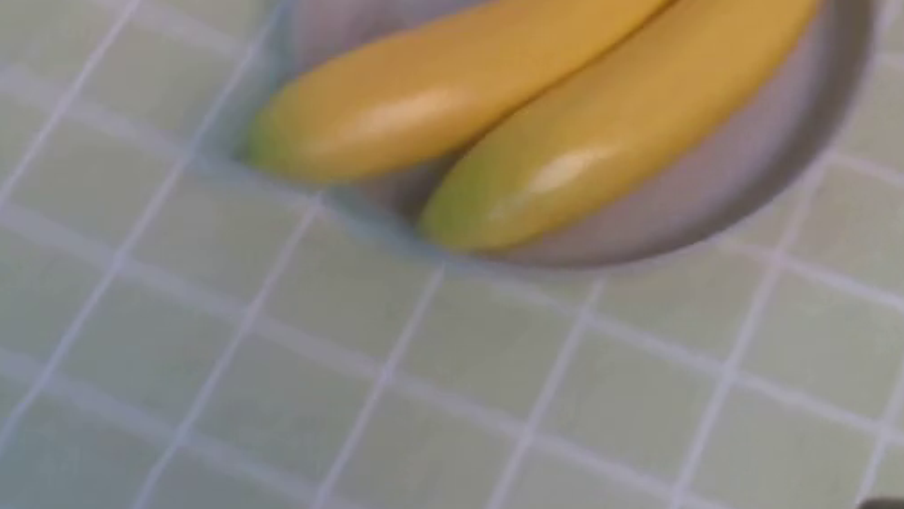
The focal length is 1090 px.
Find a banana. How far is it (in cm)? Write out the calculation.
Location: (629, 112)
Edge pixels: (607, 54), (687, 149)
Size in pixels = √((687 − 607)² + (149 − 54)²) = 124 px
Actual size ≈ 3.8 cm
Depth = focal length × actual size ÷ size in pixels = 1090 × 3.8 ÷ 124 = 33.4 cm
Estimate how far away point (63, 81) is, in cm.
38.8
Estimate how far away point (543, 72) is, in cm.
33.6
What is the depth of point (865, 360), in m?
0.35
